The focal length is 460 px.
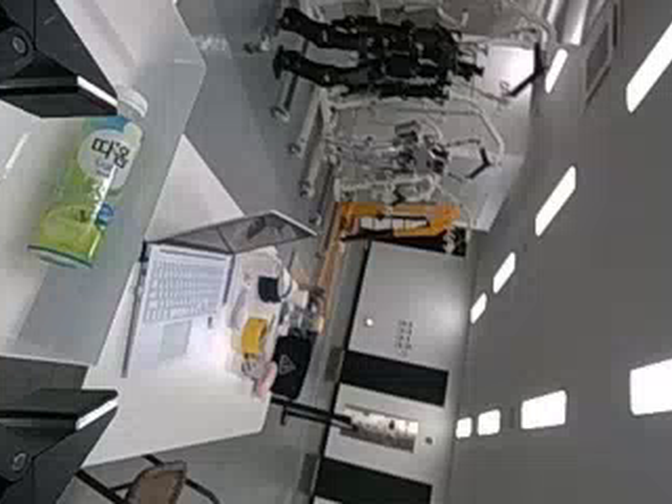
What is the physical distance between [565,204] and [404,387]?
4.38 m

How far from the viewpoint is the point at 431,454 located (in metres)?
7.96

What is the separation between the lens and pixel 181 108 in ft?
1.57

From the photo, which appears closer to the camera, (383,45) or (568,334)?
(383,45)

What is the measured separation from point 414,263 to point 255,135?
565.6cm

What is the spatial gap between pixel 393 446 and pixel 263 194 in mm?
6183

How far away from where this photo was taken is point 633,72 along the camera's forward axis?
402.7 centimetres

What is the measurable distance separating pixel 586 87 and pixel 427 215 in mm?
2410

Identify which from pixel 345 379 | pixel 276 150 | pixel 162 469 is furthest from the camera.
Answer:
pixel 345 379

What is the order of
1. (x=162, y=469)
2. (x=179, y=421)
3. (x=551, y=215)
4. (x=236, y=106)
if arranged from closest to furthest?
1. (x=179, y=421)
2. (x=162, y=469)
3. (x=236, y=106)
4. (x=551, y=215)

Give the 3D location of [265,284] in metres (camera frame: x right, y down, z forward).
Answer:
(-0.215, 0.099, 1.384)

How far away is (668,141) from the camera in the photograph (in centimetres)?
329.5

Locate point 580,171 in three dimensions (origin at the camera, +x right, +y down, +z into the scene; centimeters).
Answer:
(255.7, -84.9, 482.1)

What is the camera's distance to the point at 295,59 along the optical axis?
3.16 meters

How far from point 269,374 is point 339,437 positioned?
712.2cm

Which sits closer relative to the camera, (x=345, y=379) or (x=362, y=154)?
(x=362, y=154)

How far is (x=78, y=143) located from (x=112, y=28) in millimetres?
131

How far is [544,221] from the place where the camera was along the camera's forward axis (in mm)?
5572

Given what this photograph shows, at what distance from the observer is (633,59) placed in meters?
4.07

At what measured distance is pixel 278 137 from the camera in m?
3.53

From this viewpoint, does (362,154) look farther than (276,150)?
Yes

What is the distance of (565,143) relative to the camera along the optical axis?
542.8cm

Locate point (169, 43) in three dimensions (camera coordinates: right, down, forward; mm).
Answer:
(-190, -238, 510)
